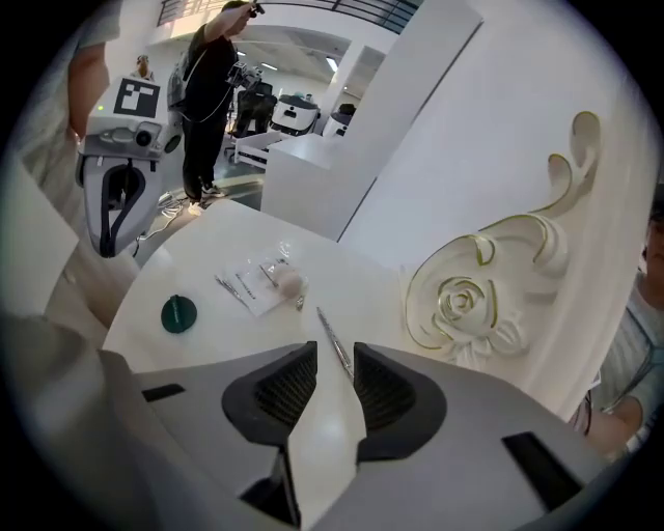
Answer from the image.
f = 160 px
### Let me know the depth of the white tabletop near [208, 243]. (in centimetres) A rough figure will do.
25 centimetres

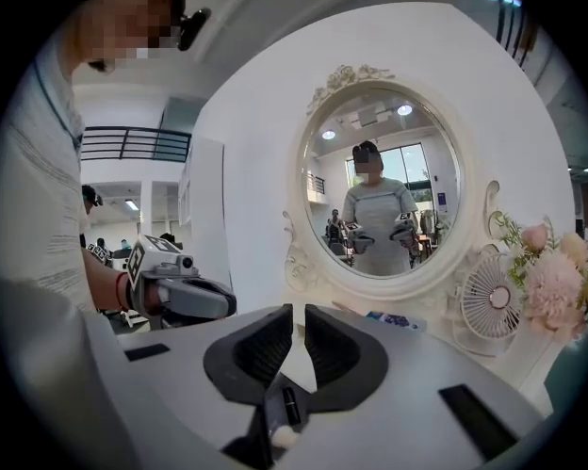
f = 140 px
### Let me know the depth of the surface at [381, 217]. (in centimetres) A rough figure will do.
35 centimetres

